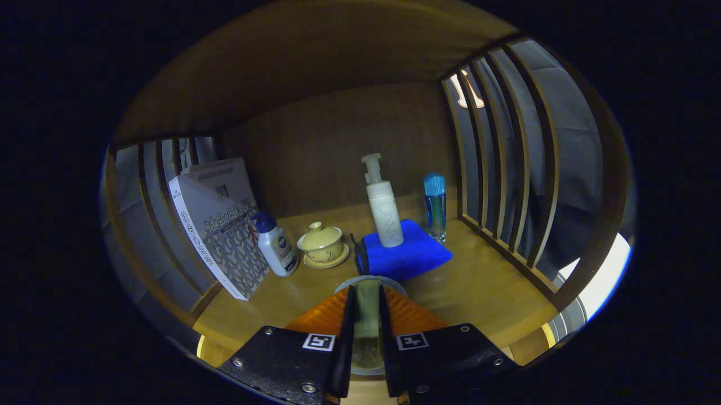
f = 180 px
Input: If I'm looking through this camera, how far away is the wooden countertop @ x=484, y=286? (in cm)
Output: 18.5 centimetres.
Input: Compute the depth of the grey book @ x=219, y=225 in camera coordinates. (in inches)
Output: The depth is 8.5 inches.
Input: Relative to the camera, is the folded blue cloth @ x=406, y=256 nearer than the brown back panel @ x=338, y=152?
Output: Yes.
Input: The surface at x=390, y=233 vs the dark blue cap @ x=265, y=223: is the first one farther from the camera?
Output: Yes.
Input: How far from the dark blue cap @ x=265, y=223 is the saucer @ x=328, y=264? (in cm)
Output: roughly 13.0 centimetres
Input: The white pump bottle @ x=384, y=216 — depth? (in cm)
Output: Around 30.0 centimetres.
